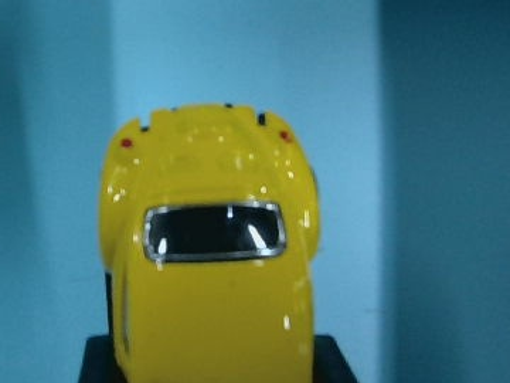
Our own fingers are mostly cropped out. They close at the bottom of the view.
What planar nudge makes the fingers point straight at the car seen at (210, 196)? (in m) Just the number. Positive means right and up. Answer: -0.002, 0.050
